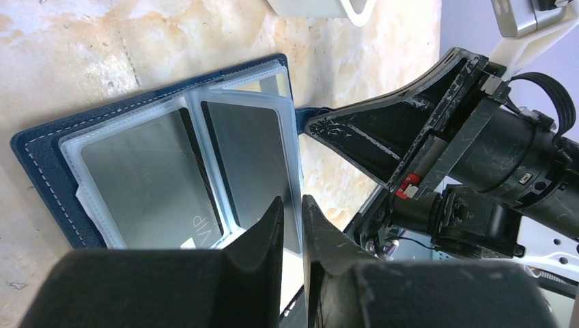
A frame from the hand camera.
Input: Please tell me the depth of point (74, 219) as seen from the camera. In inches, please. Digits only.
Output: 4.9
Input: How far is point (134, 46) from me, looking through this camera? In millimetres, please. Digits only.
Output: 135
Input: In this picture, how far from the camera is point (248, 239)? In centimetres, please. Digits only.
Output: 9.0
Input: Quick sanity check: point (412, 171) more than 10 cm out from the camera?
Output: yes
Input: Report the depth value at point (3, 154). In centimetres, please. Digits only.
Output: 10.8
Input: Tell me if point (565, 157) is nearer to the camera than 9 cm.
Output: no
